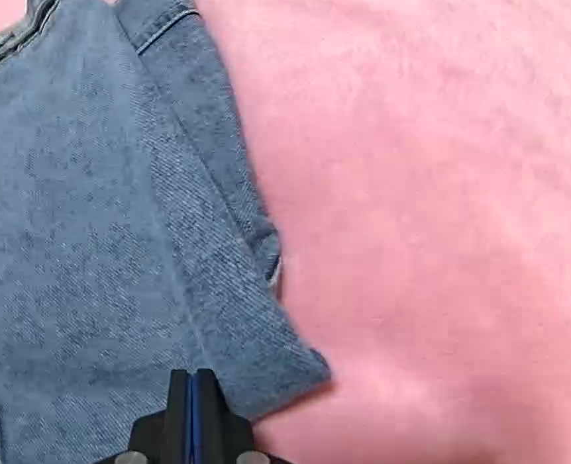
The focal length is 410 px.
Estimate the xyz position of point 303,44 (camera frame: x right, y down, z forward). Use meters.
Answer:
(0.009, -0.070, 0.143)

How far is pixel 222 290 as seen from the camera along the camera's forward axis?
11.0 cm

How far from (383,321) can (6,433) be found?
12.8 cm

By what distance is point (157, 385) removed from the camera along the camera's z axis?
0.349 feet

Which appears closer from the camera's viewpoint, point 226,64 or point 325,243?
point 325,243

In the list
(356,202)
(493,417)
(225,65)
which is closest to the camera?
(493,417)

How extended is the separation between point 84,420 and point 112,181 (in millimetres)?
81

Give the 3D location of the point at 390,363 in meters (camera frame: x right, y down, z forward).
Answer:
(0.028, 0.032, 0.097)

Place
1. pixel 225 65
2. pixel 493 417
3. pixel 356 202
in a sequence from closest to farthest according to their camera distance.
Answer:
pixel 493 417
pixel 356 202
pixel 225 65

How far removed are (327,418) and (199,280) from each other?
0.05 metres

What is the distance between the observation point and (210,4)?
0.17 meters

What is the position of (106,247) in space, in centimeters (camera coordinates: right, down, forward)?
(-5.7, 0.4, 12.2)

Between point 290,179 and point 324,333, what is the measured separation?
4.6 cm

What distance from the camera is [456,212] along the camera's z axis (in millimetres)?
109

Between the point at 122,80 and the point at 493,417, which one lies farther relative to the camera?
the point at 122,80

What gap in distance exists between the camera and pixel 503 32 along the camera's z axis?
0.446ft

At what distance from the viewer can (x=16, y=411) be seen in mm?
106

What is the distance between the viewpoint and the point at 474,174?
0.11 m

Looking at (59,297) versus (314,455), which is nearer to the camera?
(314,455)

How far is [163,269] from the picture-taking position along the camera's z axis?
116 millimetres

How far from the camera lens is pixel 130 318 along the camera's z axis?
0.11 meters

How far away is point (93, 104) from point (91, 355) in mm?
98

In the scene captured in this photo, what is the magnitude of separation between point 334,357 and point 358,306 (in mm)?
14
